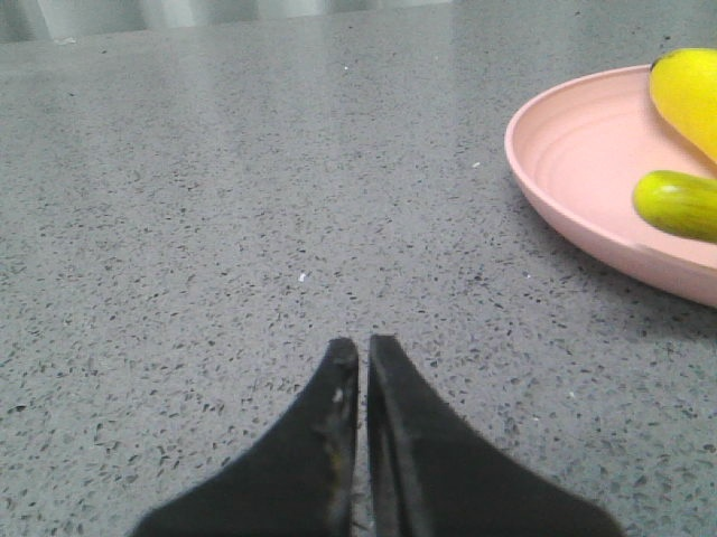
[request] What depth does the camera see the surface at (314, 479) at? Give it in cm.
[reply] 6 cm
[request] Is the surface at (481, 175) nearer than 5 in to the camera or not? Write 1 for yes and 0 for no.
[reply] 0
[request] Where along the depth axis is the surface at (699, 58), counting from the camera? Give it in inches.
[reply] 10 in
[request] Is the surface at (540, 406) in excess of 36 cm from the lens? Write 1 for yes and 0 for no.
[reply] 0
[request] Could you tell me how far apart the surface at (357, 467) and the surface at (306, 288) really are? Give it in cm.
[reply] 8 cm
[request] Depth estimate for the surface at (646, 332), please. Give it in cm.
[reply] 18 cm
